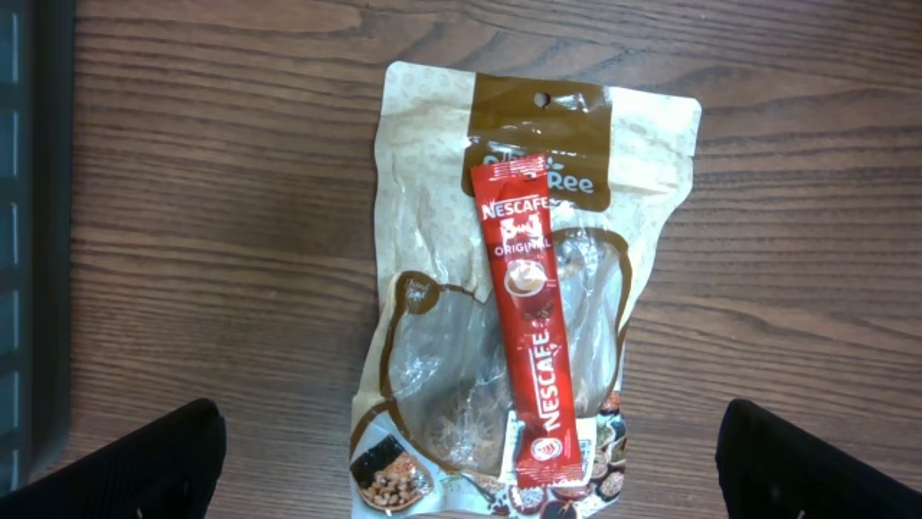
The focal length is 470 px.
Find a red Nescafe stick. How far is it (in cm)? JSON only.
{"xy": [510, 182], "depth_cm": 20.5}
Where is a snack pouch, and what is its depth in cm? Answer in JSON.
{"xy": [437, 446], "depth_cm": 23.0}
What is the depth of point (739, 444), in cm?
8.0
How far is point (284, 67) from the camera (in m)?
0.226
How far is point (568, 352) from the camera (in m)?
0.218
